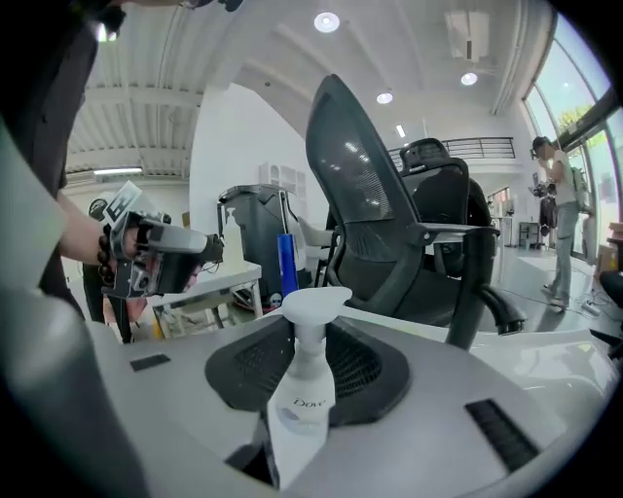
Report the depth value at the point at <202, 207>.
About 1.274 m.
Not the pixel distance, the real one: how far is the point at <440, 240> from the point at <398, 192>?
About 0.117 m.
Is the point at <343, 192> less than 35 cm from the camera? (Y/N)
N.
